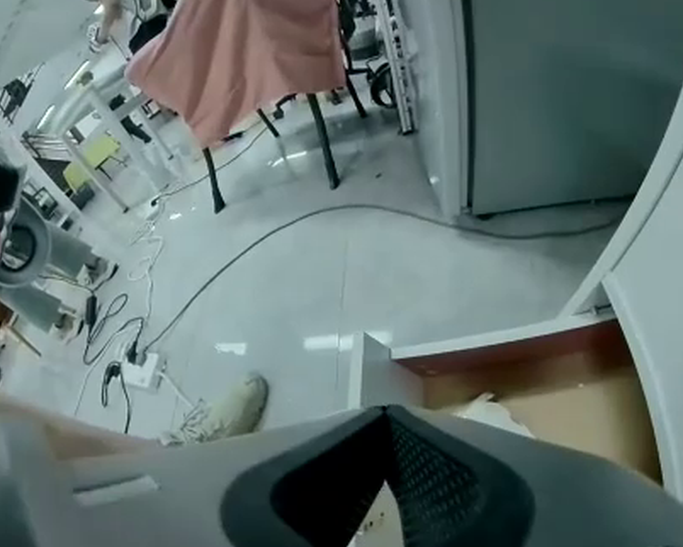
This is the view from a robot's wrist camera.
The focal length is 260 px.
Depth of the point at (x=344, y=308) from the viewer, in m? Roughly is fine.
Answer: Looks like 0.53 m.
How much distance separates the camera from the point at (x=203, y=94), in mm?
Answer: 680 mm from the camera.
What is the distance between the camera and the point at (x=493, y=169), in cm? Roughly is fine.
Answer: About 42 cm.
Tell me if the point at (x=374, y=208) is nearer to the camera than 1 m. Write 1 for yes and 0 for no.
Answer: 1
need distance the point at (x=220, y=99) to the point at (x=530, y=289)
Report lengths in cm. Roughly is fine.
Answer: Best guess: 96 cm.
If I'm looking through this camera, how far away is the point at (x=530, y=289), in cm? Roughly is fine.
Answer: It's 41 cm away.
